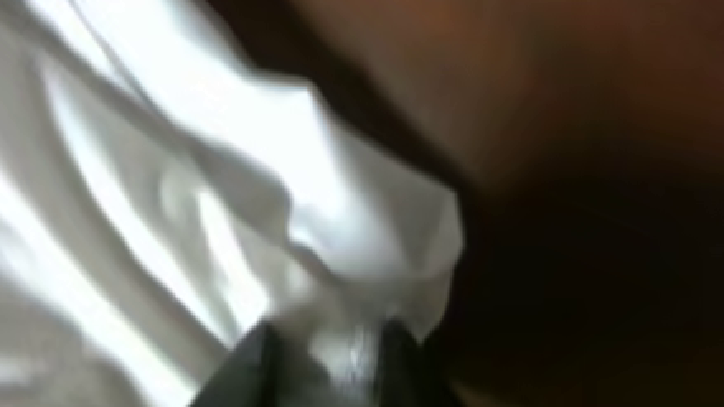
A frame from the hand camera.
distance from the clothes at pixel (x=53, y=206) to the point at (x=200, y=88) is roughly 4.5 centimeters
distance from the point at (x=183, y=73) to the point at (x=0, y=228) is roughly 6.0 centimeters
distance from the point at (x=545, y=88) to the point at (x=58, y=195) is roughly 10.1 centimeters
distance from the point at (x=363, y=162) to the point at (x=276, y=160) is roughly 1.7 centimeters
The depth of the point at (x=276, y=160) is 10.3 centimeters.
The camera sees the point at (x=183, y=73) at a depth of 10.4 centimeters.
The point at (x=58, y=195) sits 11.4 centimeters from the camera.
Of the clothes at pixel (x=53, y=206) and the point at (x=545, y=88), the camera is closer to the point at (x=545, y=88).
